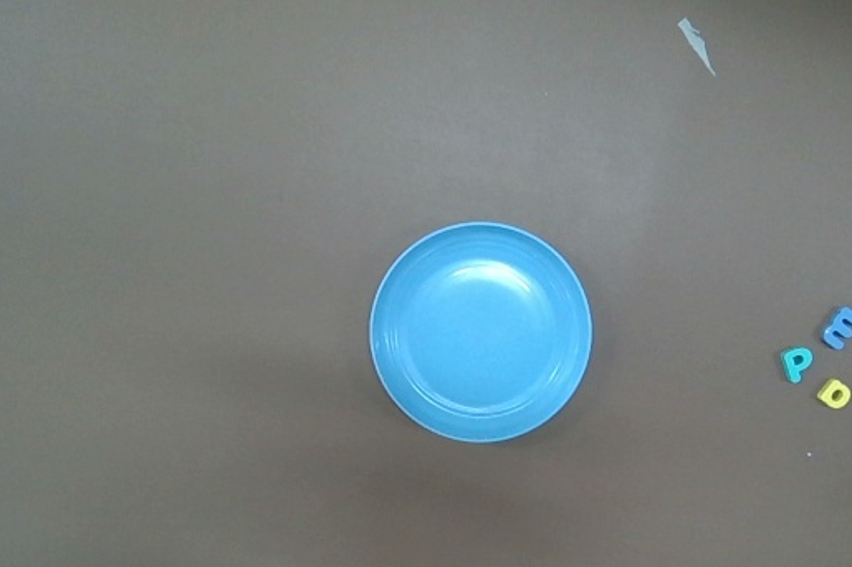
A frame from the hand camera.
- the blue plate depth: 58.6cm.
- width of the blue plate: 19.6cm.
